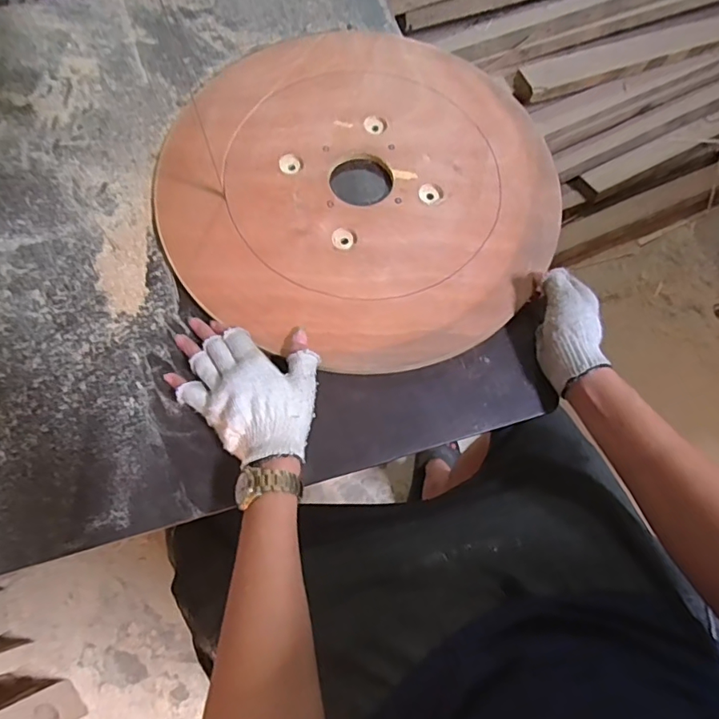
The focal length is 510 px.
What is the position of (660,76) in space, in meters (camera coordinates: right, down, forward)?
(0.875, -0.824, 1.492)

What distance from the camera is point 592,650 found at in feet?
1.332

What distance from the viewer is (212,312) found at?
0.562 meters

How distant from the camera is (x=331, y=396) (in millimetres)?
530

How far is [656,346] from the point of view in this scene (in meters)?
1.371

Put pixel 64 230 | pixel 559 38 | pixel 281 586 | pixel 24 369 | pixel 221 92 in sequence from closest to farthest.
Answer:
pixel 281 586, pixel 24 369, pixel 64 230, pixel 221 92, pixel 559 38

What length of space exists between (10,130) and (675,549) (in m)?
0.853

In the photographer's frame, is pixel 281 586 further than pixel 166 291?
No

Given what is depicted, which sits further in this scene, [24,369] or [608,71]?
[608,71]

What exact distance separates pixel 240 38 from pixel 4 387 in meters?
0.542

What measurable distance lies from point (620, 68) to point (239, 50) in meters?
1.234

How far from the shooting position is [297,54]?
685mm

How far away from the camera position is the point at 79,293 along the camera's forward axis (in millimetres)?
573

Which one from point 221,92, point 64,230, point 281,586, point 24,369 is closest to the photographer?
point 281,586

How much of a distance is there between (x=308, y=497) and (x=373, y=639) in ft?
2.639

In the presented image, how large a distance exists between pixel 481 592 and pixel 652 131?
59.42 inches

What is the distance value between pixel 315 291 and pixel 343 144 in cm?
20.5

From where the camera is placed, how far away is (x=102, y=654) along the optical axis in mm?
1105

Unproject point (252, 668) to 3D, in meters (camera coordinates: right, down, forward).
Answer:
(-0.075, 0.217, 0.360)

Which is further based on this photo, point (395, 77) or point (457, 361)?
point (395, 77)

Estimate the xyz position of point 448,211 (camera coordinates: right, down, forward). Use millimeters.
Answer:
(107, -178, 616)

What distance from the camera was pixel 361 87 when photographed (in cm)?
67.2

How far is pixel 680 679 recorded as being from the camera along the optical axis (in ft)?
1.262
